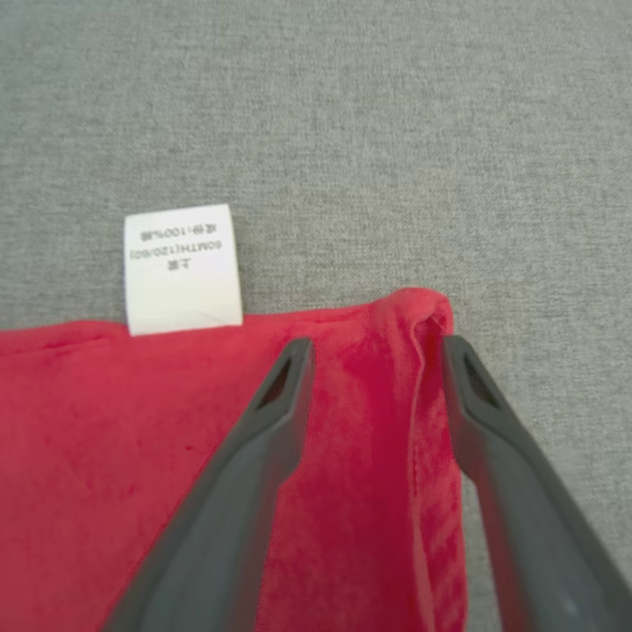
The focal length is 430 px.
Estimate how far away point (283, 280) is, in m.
0.12
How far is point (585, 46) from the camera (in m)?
0.16
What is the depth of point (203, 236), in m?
0.11
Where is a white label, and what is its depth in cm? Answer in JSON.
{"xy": [182, 269], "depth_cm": 10.7}
